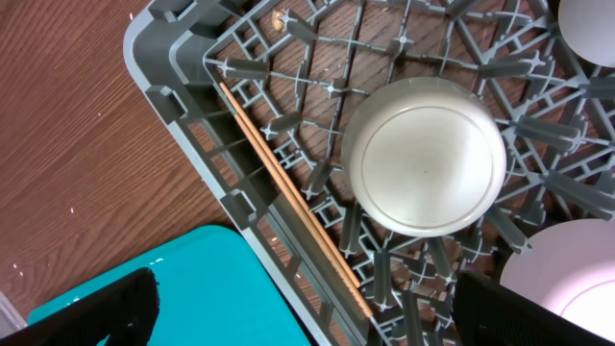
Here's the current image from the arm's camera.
Q: Suppose two grippers wait at opposite side edges of the image. Which one, right or left, has the shorter reach to the white bowl near 424,154?
A: Right
Q: If this photo were printed on thin paper, held up to a light and viewed from the back, on which side would the white shallow dish near 560,275 be: right or left?
A: Left
